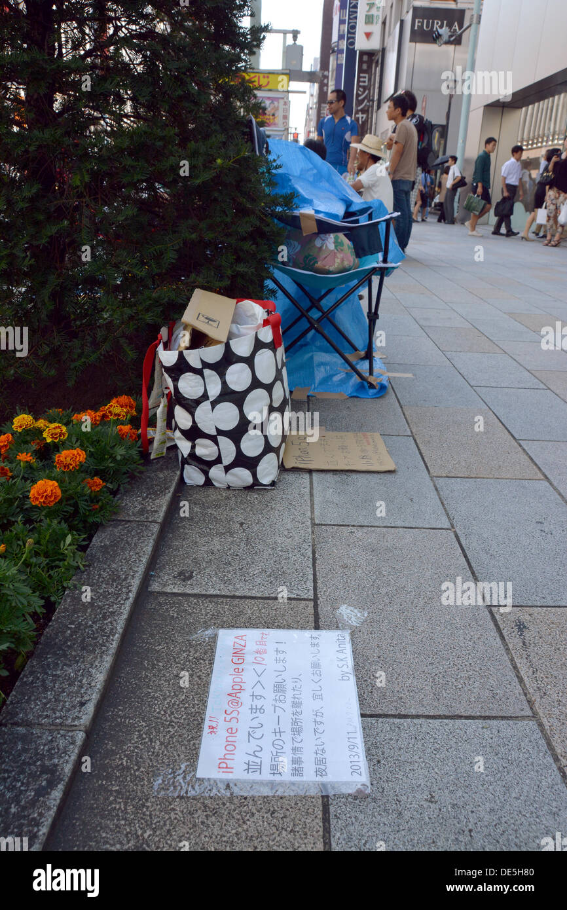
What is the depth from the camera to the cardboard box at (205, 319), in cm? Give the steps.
Edge pixels: (186, 308), (231, 322)
Actual size parallel to the image plane ~ 20.3 cm
Size in the image = sqrt((231 - 186)**2 + (322 - 308)**2) = 47 px
Focal length ~ 650 px
Distance from the camera = focal length * actual size / size in the image = 650 * 20.3 / 47 = 280.7 cm
